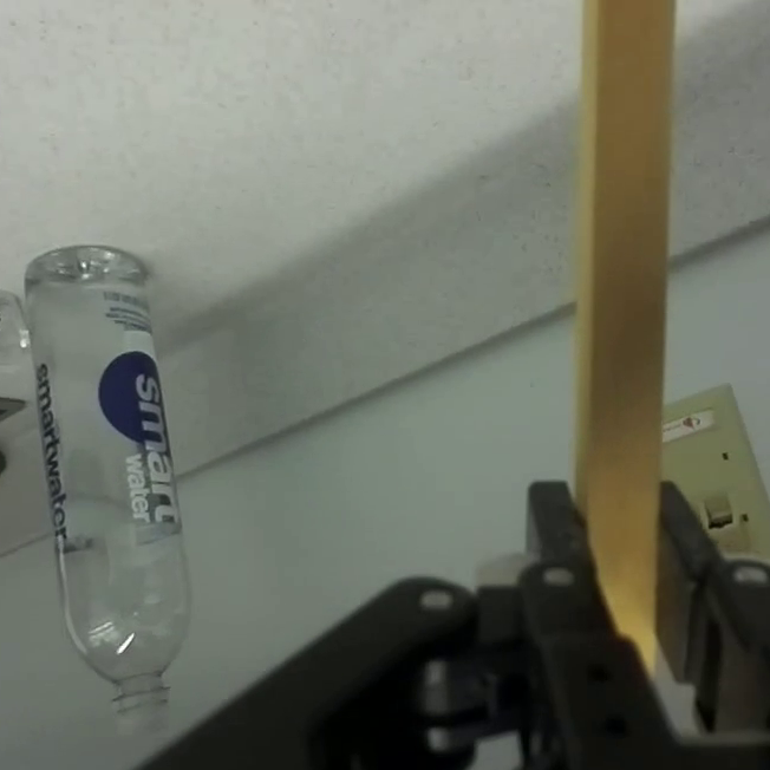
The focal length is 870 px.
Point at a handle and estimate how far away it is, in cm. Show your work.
Pixel: (625, 294)
Edge pixels: (574, 336), (665, 338)
Apparent size = sqrt((665 - 574)**2 + (338 - 336)**2) = 91 px
Actual size ~ 1.5 cm
Depth = focal length * actual size / apparent size = 870 * 1.5 / 91 = 14.3 cm
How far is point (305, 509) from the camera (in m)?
0.665
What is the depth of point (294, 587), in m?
0.665
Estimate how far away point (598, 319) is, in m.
0.141
